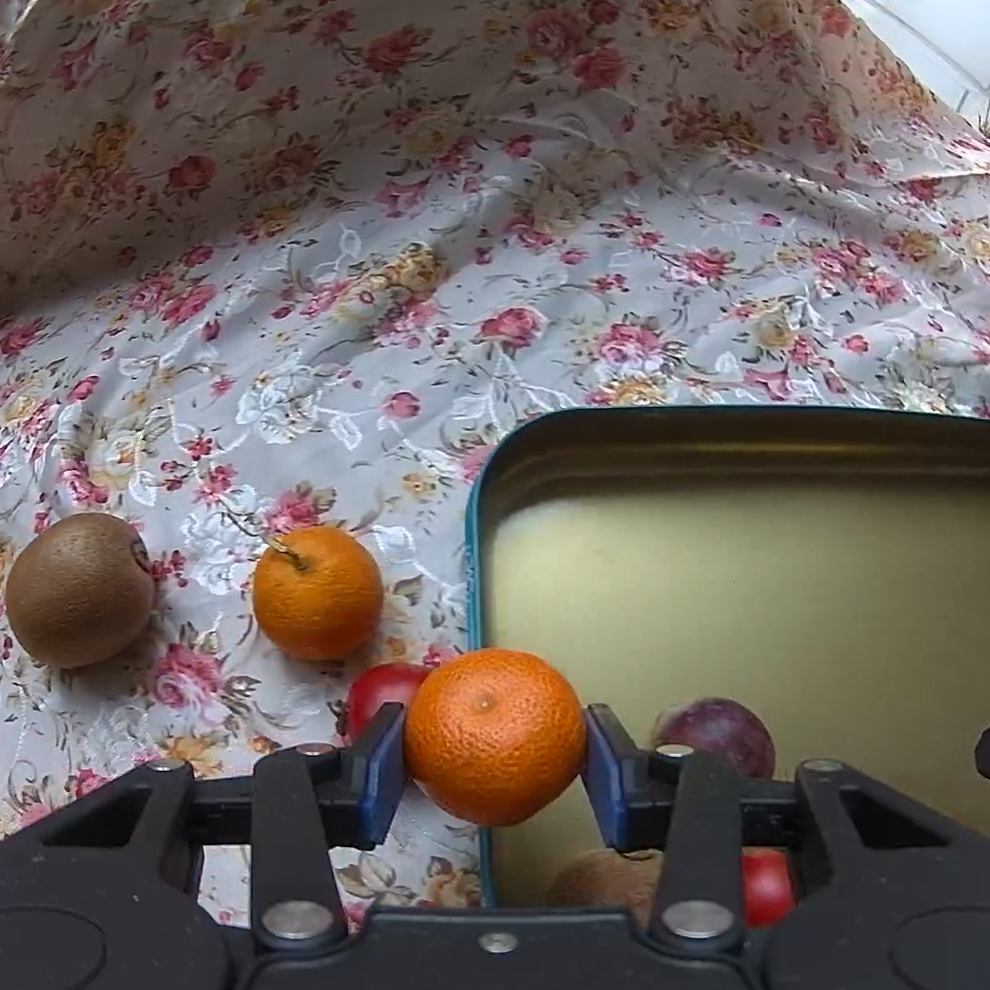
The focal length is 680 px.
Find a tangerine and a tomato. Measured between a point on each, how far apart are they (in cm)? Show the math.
Tangerine: at (492, 725), depth ≈ 12.5 cm
Tomato: at (395, 680), depth ≈ 19.6 cm
Gap in the image plane ≈ 3.0 cm
Depth gap = 19.6 − 12.5 = 7.1 cm
Total distance = √(gap in the image plane² + depth gap²) = √(3.0² + 7.1²) = 7.7 cm
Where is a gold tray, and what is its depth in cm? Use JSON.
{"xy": [892, 581], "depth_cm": 23.8}
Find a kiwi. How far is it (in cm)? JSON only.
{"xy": [82, 589], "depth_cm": 18.7}
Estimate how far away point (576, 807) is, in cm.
20.5
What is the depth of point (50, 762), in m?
0.199
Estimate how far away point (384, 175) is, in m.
0.299
